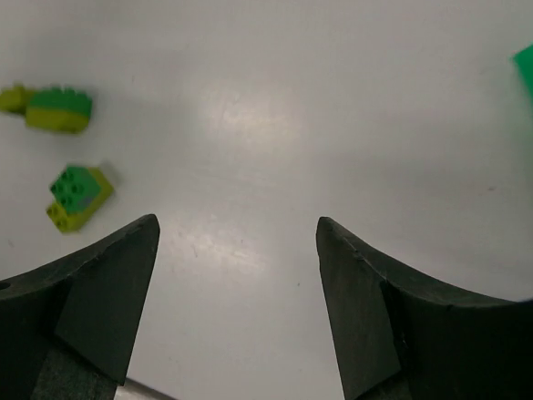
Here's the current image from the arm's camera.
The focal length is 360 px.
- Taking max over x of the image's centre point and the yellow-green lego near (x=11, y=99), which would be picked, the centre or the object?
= the centre
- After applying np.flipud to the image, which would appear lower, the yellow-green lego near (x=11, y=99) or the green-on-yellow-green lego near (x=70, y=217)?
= the yellow-green lego
